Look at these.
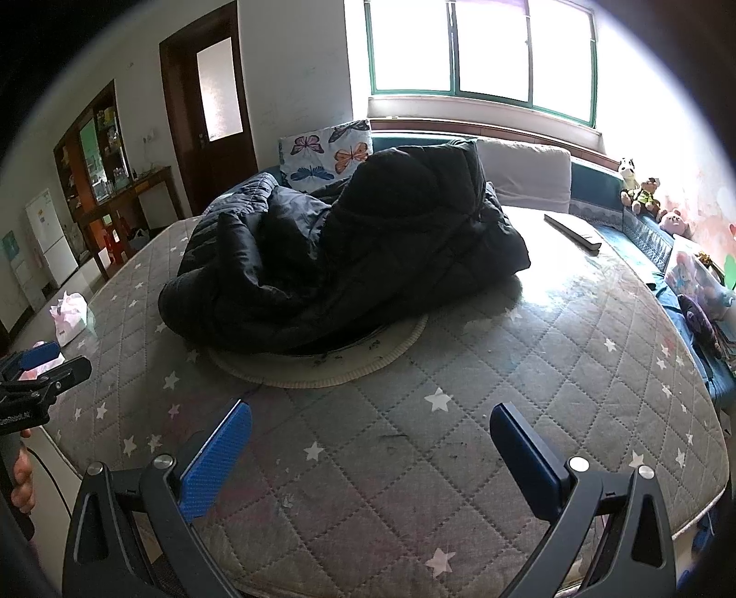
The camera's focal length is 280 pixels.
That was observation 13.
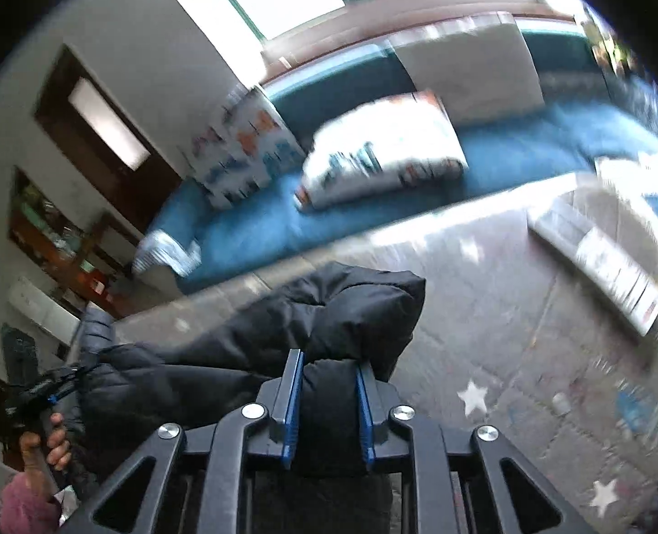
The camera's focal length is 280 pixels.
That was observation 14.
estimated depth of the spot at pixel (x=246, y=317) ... 16 cm.
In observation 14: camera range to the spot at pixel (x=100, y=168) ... 168 cm.
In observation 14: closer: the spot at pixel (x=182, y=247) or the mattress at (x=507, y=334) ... The mattress at (x=507, y=334).
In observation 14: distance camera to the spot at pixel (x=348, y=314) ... 12 cm.
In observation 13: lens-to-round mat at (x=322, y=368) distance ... 26 cm.
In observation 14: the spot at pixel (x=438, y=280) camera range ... 21 cm.
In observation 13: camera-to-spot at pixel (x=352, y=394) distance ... 24 cm.
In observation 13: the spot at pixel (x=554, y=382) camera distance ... 23 cm.
